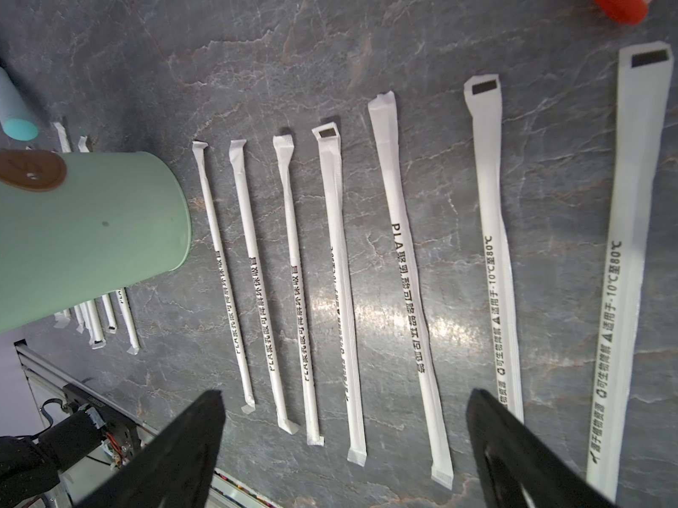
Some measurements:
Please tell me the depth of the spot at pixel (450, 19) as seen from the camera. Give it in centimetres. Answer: Roughly 13.0 centimetres.
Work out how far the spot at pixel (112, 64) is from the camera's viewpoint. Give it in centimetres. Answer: Roughly 24.2 centimetres.
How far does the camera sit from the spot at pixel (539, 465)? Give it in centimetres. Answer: Roughly 6.4 centimetres.
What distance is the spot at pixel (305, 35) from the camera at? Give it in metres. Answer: Roughly 0.162 metres.
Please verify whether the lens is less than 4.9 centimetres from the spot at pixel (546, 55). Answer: No.
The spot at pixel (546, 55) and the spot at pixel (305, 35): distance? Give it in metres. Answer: Roughly 0.122 metres.
